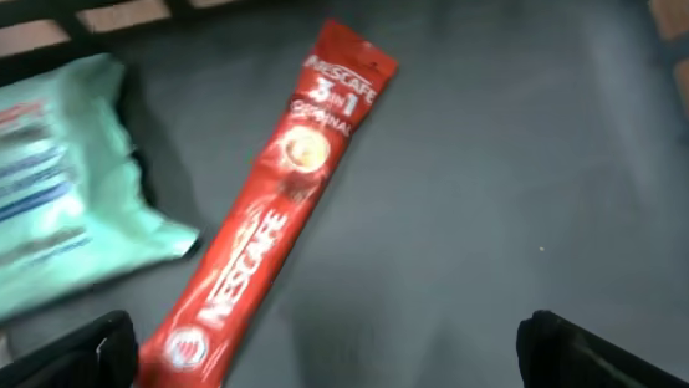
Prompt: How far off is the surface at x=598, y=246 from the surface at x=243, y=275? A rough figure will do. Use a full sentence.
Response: The distance of the surface at x=243, y=275 from the surface at x=598, y=246 is about 6 inches.

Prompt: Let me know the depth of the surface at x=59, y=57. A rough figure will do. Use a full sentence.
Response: Looking through the camera, the surface at x=59, y=57 is about 6 inches away.

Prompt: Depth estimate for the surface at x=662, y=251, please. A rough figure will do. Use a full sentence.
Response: The distance between the lens and the surface at x=662, y=251 is 7 inches.

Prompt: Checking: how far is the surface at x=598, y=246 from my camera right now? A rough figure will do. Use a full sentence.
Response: The distance between the lens and the surface at x=598, y=246 is 7 inches.

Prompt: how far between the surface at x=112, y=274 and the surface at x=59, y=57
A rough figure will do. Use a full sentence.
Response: The real-world distance between the surface at x=112, y=274 and the surface at x=59, y=57 is approximately 3 inches.

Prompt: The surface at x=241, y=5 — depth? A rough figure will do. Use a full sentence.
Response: Looking through the camera, the surface at x=241, y=5 is about 6 inches away.

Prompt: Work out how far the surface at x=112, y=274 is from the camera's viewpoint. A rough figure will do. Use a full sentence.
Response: Measured from the camera, the surface at x=112, y=274 is 5 inches away.

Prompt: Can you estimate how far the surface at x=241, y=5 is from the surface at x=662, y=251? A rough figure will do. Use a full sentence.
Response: A straight line from the surface at x=662, y=251 to the surface at x=241, y=5 would be 8 inches long.

